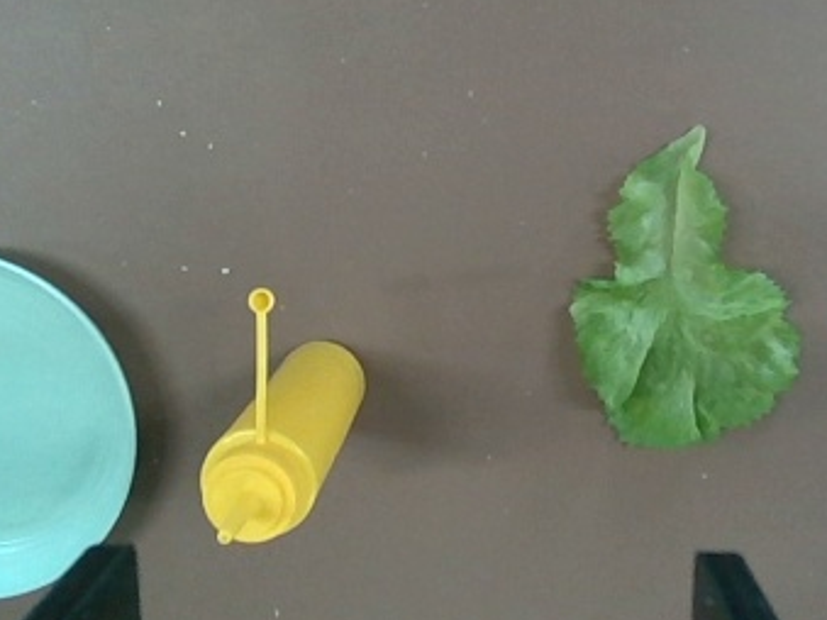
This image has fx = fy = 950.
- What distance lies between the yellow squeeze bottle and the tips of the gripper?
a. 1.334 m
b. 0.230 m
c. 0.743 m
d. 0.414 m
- b
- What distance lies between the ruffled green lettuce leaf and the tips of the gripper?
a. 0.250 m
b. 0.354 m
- b
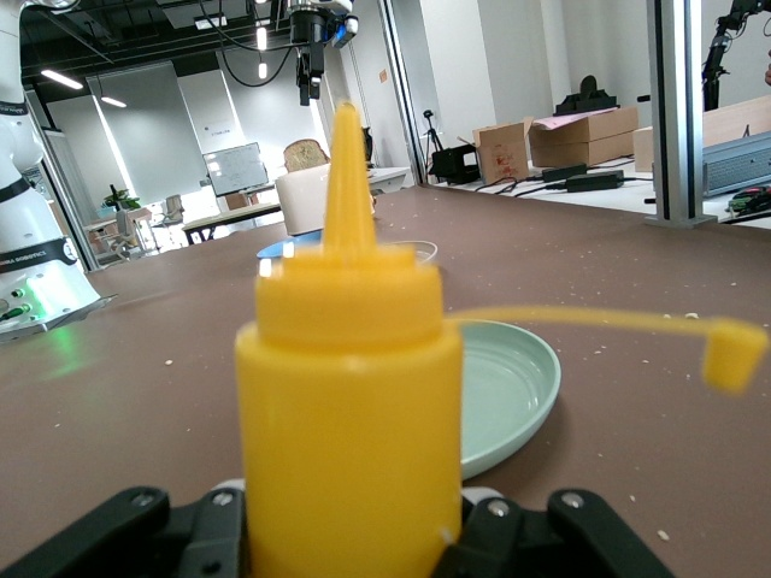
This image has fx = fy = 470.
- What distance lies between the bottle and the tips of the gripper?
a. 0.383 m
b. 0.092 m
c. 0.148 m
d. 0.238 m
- b
